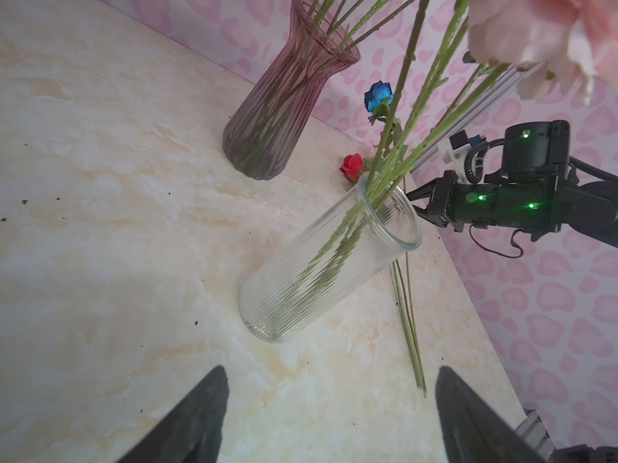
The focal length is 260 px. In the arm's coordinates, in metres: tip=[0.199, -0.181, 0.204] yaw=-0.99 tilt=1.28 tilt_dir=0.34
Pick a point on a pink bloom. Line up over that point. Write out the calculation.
Pink bloom: pixel (586, 39)
Spot straight below the gripper: (174, 439)
Offset right in the picture ≈ 0.020 m
Offset up in the picture ≈ 0.078 m
Picture right, in the arm's axes = (cos(yaw), sin(yaw)) = (cos(-0.99), sin(-0.99)) = (0.549, -0.836)
Picture up, in the arm's axes = (-sin(yaw), cos(yaw)) = (0.836, 0.549)
Move = offset right × picture right + offset up × picture up = 0.020 × (0.549, -0.836) + 0.078 × (0.836, 0.549) = (0.076, 0.026) m
New position = tip + move = (0.199, -0.181) + (0.076, 0.026) = (0.275, -0.155) m
Distance to move = √(0.076² + 0.026²) = 0.080 m
Lined up before the move (within 0.02 m)? 0.080 ≥ 0.02, so no
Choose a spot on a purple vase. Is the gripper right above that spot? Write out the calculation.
Purple vase: pixel (265, 127)
Spot straight below the gripper: (174, 439)
Offset right in the picture ≈ -0.021 m, ignoring height (the point only appears right of the landing spot because of the viewpoint)
Offset up in the picture ≈ 0.312 m
Picture right, in the arm's axes = (cos(yaw), sin(yaw)) = (cos(-0.99), sin(-0.99)) = (0.549, -0.836)
Picture up, in the arm's axes = (-sin(yaw), cos(yaw)) = (0.836, 0.549)
Move = offset right × picture right + offset up × picture up = -0.021 × (0.549, -0.836) + 0.312 × (0.836, 0.549) = (0.249, 0.189) m
New position = tip + move = (0.199, -0.181) + (0.249, 0.189) = (0.448, 0.008) m
Distance to move = √(0.249² + 0.189²) = 0.313 m
Lined up (within 0.02 m)? 0.313 ≥ 0.02, so no
